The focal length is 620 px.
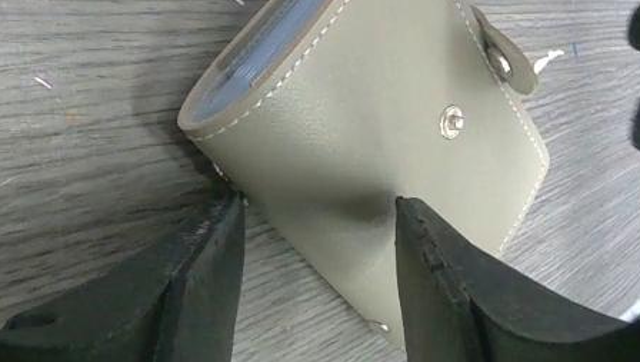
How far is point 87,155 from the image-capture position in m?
0.126

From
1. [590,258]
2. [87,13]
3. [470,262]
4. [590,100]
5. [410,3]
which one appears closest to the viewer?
[470,262]

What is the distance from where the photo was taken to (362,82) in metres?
0.137

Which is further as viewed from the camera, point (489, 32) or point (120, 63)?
point (489, 32)

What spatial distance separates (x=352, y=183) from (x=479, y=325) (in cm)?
7.1

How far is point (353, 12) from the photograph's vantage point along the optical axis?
132 mm

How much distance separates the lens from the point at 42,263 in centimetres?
12.3

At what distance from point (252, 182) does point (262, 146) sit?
10 millimetres

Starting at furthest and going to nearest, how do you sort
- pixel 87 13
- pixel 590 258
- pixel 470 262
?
pixel 590 258, pixel 87 13, pixel 470 262

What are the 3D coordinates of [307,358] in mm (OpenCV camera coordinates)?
(-3, 50, 180)

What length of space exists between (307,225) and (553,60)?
172 mm

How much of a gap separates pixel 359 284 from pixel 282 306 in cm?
2.4

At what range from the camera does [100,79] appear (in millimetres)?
126

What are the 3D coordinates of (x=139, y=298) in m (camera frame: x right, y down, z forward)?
(-0.025, 0.016, 0.086)

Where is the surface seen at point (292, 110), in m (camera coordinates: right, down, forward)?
(-0.006, -0.015, 0.128)

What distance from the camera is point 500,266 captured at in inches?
3.90

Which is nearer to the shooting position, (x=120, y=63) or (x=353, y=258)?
(x=120, y=63)

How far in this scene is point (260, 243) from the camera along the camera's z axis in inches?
6.40

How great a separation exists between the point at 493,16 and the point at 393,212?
11.0cm

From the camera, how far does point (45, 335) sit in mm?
69

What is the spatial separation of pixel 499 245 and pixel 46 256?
13.0cm

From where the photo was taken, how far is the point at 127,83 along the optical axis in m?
0.130
